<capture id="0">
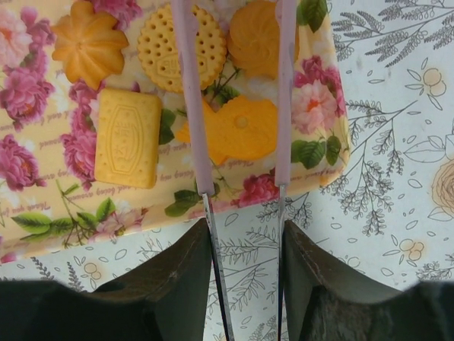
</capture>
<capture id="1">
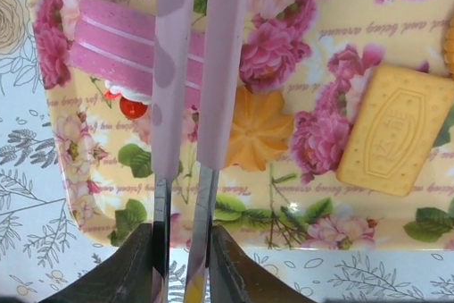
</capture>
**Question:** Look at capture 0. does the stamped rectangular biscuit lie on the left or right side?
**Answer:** left

